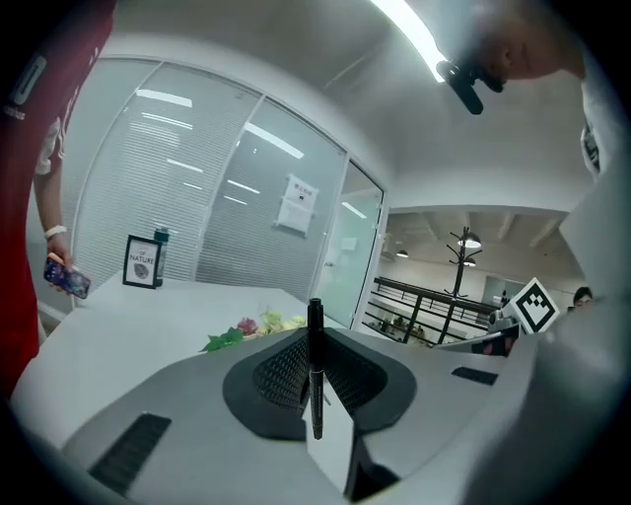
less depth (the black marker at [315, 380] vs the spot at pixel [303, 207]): black marker at [315, 380]
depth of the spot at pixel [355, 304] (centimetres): 208.9
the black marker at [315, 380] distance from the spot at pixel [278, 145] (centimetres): 153.6
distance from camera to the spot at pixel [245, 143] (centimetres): 98.8
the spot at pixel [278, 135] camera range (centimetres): 112.6
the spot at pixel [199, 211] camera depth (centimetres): 88.6
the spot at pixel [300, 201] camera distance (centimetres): 134.4
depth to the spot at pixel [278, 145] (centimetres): 114.4
